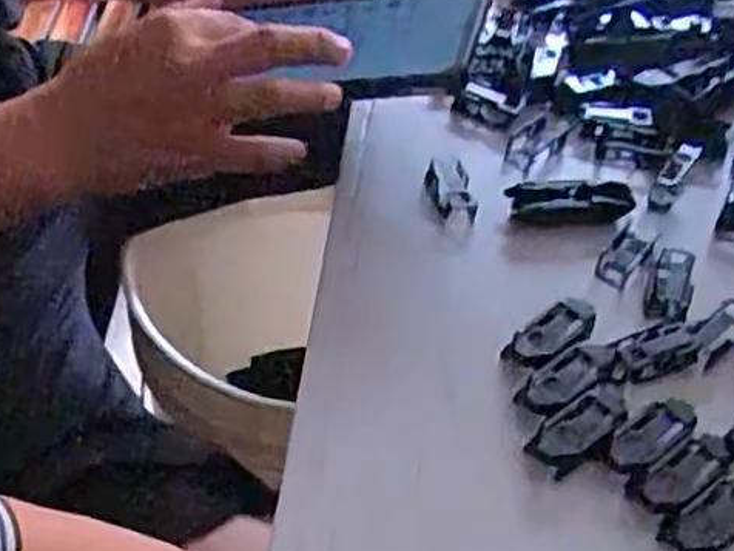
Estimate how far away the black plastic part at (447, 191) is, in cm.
51.2
